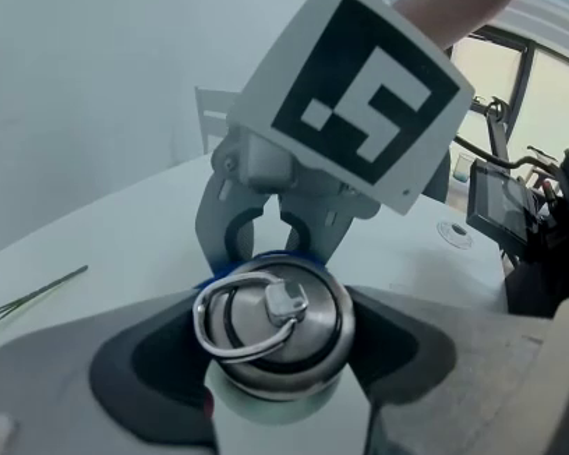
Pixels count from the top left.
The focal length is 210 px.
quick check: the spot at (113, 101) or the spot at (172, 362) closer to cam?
The spot at (172, 362).
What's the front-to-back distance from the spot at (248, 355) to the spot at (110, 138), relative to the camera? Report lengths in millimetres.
600 millimetres.
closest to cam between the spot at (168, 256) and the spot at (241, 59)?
The spot at (168, 256).
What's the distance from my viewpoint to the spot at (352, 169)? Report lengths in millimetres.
82 millimetres.
